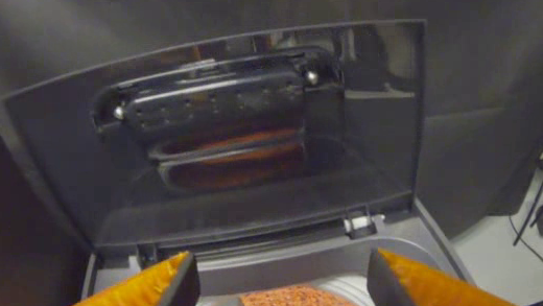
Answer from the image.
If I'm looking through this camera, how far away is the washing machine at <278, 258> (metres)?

Approximately 0.323 m.

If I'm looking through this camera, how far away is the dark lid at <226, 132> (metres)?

Approximately 0.263 m.

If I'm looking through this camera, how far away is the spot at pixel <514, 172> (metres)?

Approximately 0.745 m.

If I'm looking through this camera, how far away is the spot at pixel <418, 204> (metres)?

Approximately 0.336 m.

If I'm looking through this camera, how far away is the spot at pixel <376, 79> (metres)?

Approximately 0.258 m.

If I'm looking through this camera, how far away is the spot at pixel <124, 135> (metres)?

Approximately 0.252 m.

